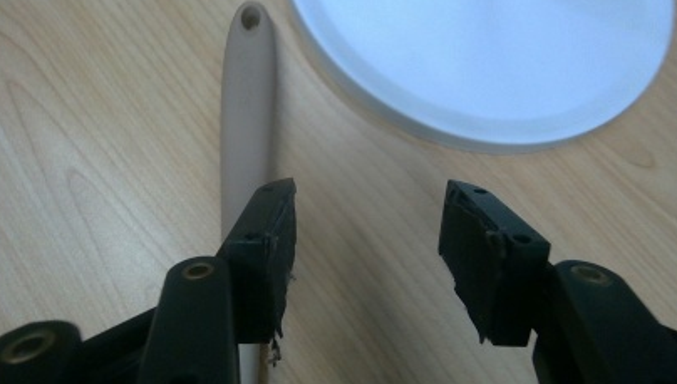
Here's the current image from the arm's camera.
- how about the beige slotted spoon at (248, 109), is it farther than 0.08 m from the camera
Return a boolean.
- True
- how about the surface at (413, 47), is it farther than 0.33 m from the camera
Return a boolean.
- False
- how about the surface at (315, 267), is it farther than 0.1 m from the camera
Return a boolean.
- True
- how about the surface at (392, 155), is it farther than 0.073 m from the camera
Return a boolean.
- True
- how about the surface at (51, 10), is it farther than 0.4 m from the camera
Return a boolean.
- False
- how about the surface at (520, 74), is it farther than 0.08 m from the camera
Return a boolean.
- True
